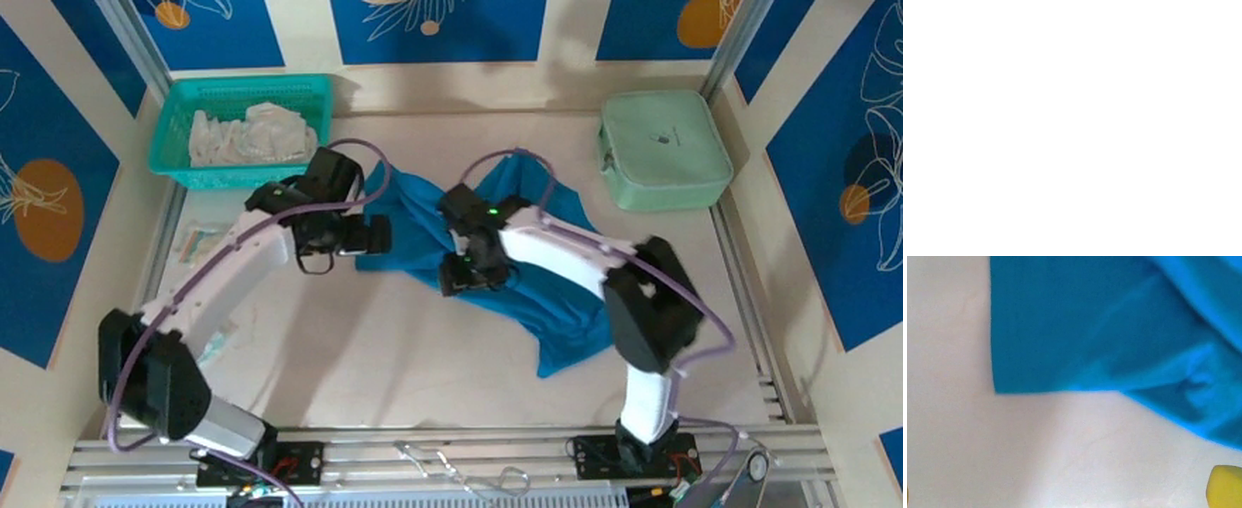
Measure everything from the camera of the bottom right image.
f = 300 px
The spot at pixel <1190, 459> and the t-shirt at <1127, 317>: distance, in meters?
It's about 0.134 meters.
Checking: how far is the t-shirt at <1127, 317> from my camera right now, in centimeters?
24.8 centimeters or so.
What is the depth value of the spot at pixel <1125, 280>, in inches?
It's 9.7 inches away.
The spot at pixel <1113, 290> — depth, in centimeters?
Roughly 24.4 centimeters.
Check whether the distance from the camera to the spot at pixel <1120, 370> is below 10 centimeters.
no
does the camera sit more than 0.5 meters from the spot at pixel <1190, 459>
no
